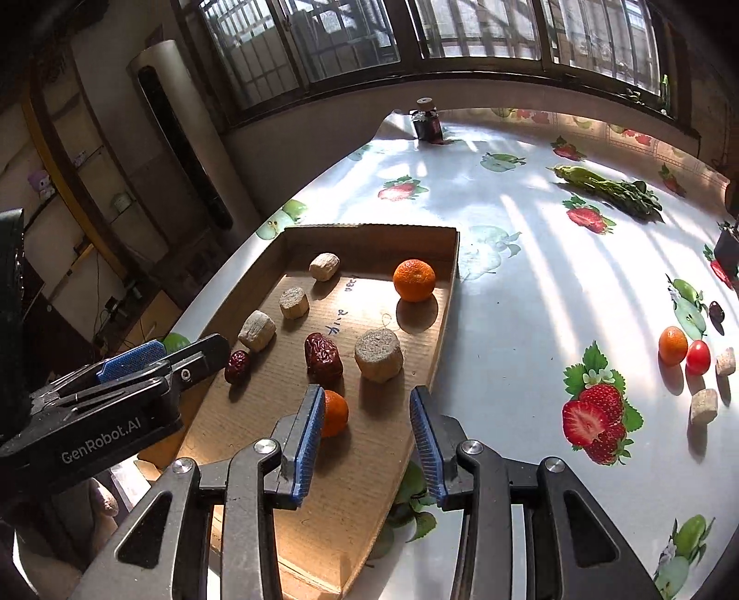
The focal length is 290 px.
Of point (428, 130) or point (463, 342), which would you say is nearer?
point (463, 342)

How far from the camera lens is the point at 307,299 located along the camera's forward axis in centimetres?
26.4

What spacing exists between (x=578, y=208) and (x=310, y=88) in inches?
62.36

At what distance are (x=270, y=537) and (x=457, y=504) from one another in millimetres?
49

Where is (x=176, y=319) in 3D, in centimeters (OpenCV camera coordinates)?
(-114.9, 0.5, 145.2)

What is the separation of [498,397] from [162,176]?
1.996 meters

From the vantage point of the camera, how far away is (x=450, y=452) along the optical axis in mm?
75

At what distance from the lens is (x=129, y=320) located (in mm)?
1210

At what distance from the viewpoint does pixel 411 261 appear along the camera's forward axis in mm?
230

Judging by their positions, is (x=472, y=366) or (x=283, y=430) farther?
(x=472, y=366)

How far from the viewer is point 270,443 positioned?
0.079 m

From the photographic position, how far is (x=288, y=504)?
0.210 ft

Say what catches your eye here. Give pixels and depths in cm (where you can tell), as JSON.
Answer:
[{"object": "shallow cardboard tray", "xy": [451, 259]}, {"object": "dark bottle", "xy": [426, 121], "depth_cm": 47.1}, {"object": "white cloth", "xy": [508, 323], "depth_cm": 20.6}, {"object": "cherry tomato", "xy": [698, 357]}, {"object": "dark cherry", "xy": [716, 310]}]

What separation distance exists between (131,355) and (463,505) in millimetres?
208

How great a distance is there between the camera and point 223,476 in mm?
66

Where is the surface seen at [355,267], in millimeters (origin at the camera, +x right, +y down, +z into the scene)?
(-9, -52, 288)

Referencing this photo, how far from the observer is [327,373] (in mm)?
199

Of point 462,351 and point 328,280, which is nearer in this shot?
point 462,351
